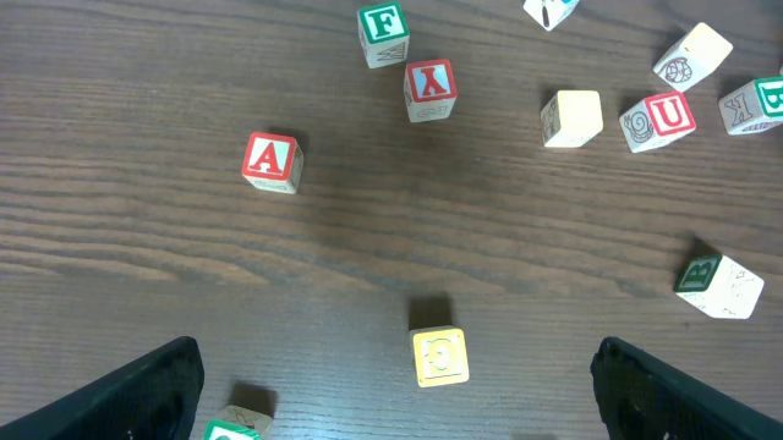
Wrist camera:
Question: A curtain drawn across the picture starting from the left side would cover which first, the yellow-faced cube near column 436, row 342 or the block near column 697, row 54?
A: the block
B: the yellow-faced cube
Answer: B

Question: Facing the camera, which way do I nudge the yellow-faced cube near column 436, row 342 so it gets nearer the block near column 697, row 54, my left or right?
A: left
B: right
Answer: A

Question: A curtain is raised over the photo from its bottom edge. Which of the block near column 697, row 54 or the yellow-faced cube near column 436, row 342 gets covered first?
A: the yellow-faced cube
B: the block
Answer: A

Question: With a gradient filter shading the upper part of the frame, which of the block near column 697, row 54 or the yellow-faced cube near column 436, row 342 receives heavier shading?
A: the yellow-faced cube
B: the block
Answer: B

